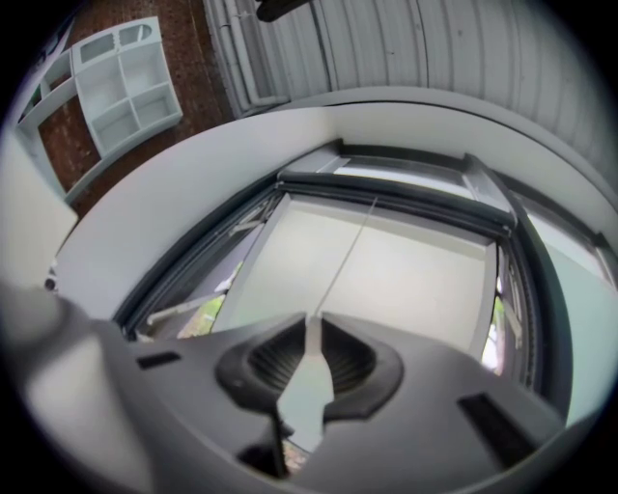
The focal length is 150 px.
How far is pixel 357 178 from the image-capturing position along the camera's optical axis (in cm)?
42.4

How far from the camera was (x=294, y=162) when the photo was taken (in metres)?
0.655

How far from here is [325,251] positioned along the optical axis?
0.489 metres

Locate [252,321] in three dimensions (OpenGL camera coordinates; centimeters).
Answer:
(-21.2, -28.3, -46.3)

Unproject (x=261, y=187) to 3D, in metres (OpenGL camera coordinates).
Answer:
(-0.201, 0.221, -0.543)

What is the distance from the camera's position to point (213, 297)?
460 millimetres

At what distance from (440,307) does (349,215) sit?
41.0cm

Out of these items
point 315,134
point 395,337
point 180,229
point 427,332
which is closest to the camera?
point 395,337

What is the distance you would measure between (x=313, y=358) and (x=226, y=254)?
0.458 metres

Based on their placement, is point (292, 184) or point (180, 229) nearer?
point (180, 229)

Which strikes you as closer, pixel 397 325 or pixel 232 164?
pixel 397 325

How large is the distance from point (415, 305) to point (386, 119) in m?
1.079

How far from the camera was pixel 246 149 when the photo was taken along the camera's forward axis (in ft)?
1.553

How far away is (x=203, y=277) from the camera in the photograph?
1.440 feet

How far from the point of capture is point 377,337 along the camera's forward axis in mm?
69

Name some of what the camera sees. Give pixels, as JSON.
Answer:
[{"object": "cord", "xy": [345, 260]}]

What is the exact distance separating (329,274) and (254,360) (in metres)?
0.406

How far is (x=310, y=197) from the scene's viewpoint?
57.0 cm
